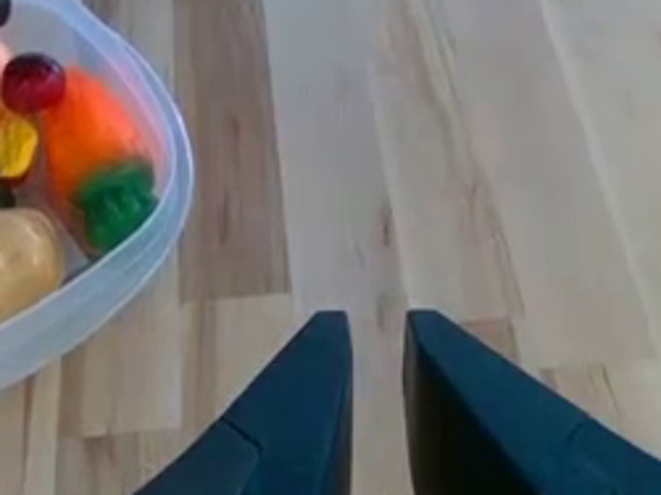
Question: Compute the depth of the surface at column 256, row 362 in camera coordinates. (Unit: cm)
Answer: It's 31.7 cm away.

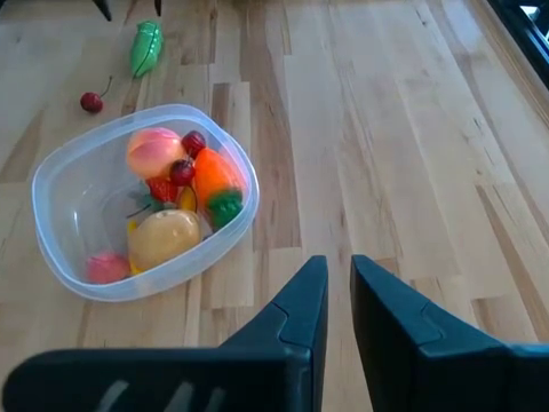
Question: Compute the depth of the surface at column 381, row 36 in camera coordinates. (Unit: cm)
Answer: It's 50.6 cm away.

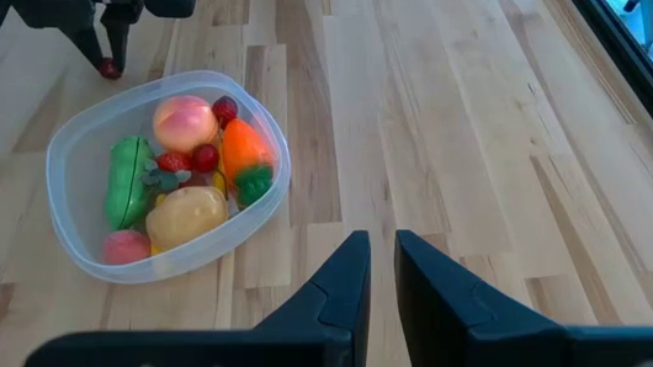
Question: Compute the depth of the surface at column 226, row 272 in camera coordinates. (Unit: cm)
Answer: It's 31.1 cm away.

